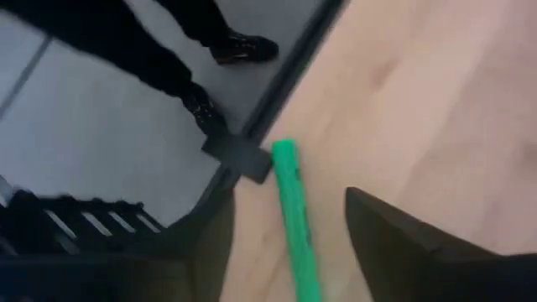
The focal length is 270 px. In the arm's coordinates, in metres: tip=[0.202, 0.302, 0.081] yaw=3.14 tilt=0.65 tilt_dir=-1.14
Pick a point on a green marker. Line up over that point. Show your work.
Green marker: pixel (295, 219)
Spot straight below the gripper: (320, 205)
Error right in the image ≈ -0.015 m
Error up in the image ≈ -0.009 m
Image right, in the arm's axes = (cos(yaw), sin(yaw)) = (cos(3.14), sin(3.14)) = (-1.000, 0.002)
Image up, in the arm's axes = (-sin(yaw), cos(yaw)) = (-0.002, -1.000)
Move = error right · image right + error up · image up = -0.015 · (-1.000, 0.002) + (-0.009) · (-0.002, -1.000) = (0.015, 0.009) m
New position = tip + move = (0.202, 0.302) + (0.015, 0.009) = (0.217, 0.311) m
Distance to move = √(0.015² + 0.009²) = 0.017 m
Already lined up (within 0.02 m)? 0.017 < 0.02, so yes
